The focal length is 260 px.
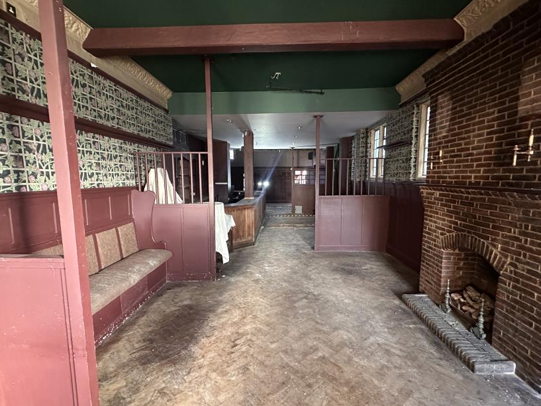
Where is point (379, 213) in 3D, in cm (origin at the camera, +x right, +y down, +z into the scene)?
(223, 23, 528)

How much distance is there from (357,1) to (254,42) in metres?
1.08

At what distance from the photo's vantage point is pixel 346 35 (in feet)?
9.29

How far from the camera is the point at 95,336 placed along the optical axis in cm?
230

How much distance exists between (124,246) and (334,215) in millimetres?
3797

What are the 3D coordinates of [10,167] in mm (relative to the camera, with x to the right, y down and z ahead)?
(-2053, -274, 2058)

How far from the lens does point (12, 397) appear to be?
4.39 ft

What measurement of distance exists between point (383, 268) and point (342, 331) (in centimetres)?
214

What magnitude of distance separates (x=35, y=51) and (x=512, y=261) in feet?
14.3

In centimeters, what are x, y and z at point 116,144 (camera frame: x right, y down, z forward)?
(-207, -79, 351)

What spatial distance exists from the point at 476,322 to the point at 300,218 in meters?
6.43

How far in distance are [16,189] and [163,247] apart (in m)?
1.91

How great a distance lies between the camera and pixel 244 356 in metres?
2.15

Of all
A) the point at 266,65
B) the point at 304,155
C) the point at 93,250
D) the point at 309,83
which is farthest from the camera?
the point at 304,155

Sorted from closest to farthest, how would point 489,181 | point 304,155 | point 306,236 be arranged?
point 489,181
point 306,236
point 304,155

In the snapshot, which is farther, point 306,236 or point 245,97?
point 306,236

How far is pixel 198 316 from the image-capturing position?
281 centimetres

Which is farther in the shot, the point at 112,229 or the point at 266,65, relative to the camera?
the point at 266,65

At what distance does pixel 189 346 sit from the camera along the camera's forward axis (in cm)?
230

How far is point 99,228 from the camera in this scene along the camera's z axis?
299 centimetres

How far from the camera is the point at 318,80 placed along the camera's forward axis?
4.61 m

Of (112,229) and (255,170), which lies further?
(255,170)

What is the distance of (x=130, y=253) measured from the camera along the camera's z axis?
3.45 m
